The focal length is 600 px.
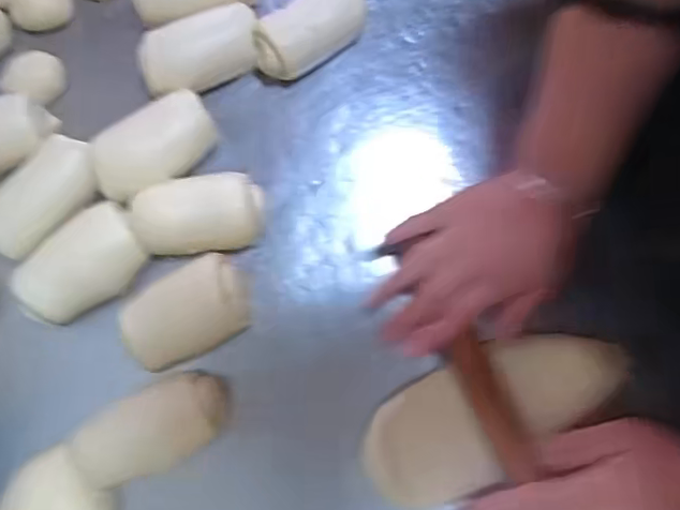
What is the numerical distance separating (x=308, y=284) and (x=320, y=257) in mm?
22

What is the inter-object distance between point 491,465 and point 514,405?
1.68 inches

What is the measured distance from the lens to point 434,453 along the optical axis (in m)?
0.423

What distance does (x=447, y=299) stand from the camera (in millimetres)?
405

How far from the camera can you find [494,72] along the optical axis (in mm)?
472

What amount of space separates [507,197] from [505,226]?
0.022 m

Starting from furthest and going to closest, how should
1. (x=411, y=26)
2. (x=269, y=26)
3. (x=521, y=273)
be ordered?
(x=411, y=26), (x=269, y=26), (x=521, y=273)

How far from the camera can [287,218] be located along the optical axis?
1.506 feet

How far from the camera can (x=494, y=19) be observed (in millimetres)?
484

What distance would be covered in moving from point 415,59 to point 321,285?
199mm

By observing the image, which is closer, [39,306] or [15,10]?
[39,306]

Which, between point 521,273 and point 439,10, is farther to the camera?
point 439,10

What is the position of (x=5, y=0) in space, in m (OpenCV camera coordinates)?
(-0.285, -0.217, 0.480)

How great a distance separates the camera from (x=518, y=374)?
1.411 ft

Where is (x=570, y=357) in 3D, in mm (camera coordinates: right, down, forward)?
(157, 69, 429)

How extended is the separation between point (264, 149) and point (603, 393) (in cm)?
29.5

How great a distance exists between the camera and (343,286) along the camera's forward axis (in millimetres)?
454

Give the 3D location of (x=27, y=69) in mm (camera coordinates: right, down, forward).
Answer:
(-253, -151, 459)

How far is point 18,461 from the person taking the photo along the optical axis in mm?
492

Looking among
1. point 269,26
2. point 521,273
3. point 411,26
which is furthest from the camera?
point 411,26

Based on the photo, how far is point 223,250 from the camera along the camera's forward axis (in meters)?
0.439

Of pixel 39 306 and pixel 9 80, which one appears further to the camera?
pixel 9 80

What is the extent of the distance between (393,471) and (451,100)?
0.916 ft
